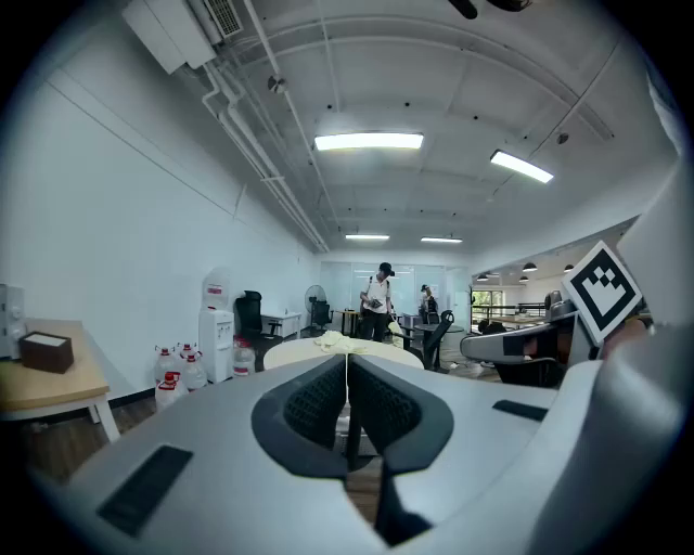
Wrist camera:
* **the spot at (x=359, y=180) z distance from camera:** 11.8 ft
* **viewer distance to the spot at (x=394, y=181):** 11.6 ft
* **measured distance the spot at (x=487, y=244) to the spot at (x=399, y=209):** 11.1 ft
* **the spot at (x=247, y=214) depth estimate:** 8.1 ft
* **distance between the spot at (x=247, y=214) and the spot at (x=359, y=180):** 8.5 ft
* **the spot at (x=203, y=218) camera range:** 5.3 ft
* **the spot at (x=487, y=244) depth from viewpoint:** 15.2 ft
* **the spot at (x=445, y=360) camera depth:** 9.0 ft
